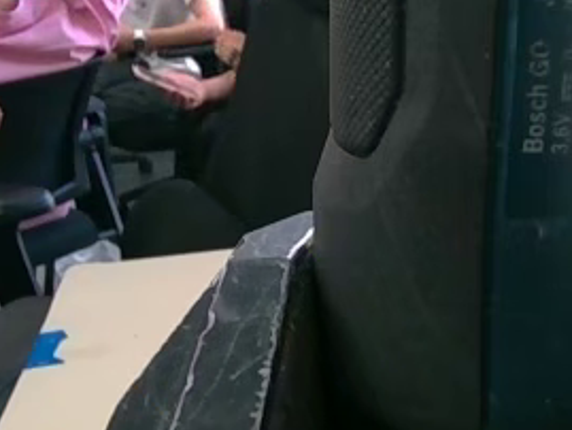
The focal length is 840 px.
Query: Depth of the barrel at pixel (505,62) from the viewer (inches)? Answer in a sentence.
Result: The barrel at pixel (505,62) sits about 2 inches away.
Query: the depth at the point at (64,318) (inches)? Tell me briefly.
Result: Roughly 23 inches.
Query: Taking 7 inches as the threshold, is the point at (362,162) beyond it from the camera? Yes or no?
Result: no
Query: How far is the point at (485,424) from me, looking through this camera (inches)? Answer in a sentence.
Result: I'd say 3 inches.
